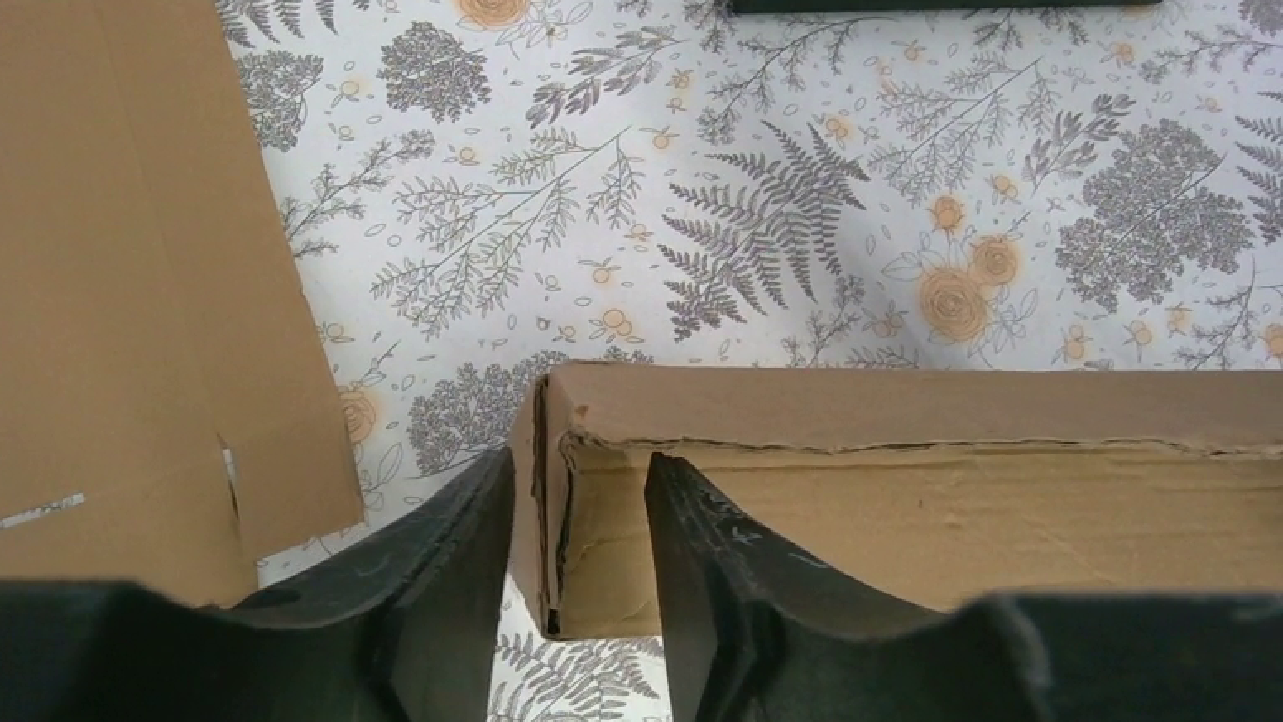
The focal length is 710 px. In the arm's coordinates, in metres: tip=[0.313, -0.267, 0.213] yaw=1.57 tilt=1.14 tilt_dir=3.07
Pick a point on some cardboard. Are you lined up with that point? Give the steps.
Cardboard: pixel (962, 482)
Going straight down, the gripper lands at: (577, 471)
Error right in the picture ~ 0.088 m
Error up in the picture ~ 0.000 m
Picture right, in the arm's axes = (cos(yaw), sin(yaw)) = (cos(1.57), sin(1.57)) = (0.001, 1.000)
Picture up, in the arm's axes = (-sin(yaw), cos(yaw)) = (-1.000, 0.001)
Move = error right * picture right + error up * picture up = 0.088 * (0.001, 1.000) + 0.000 * (-1.000, 0.001) = (0.000, 0.088) m
Target = tip + move = (0.313, -0.267) + (0.000, 0.088) = (0.313, -0.179) m
Length of the move = sqrt(0.000**2 + 0.088**2) = 0.088 m
Lined up (within 0.02 m)? 0.088 >= 0.02, so no
